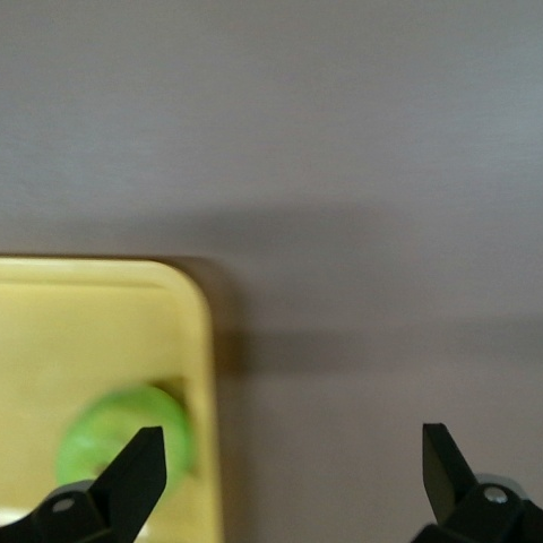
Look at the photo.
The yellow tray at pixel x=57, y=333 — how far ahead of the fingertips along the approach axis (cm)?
Estimated 16 cm.

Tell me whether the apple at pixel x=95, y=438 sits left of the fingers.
yes

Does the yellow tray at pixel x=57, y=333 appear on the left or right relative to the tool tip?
That's left.

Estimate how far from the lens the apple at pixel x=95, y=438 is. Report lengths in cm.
The depth is 27 cm.

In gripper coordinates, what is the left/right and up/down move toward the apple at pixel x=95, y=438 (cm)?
It's 13 cm left and 5 cm down.

